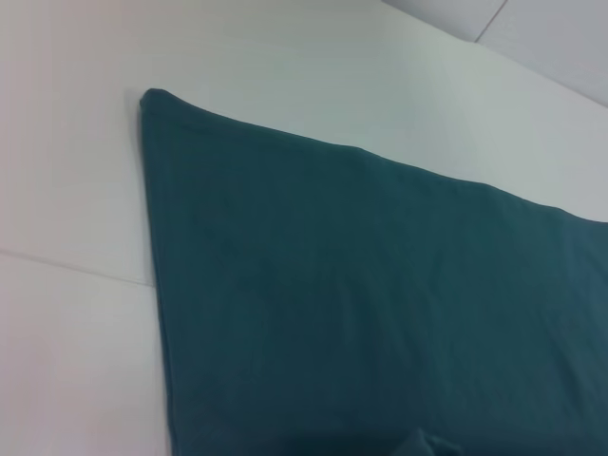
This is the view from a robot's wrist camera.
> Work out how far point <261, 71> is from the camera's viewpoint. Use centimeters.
The camera is 48.6 centimeters from point <261, 71>.
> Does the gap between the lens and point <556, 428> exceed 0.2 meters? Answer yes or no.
Yes.
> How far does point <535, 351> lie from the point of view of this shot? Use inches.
Looks like 15.8 inches.
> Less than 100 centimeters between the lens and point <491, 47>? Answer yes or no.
Yes.
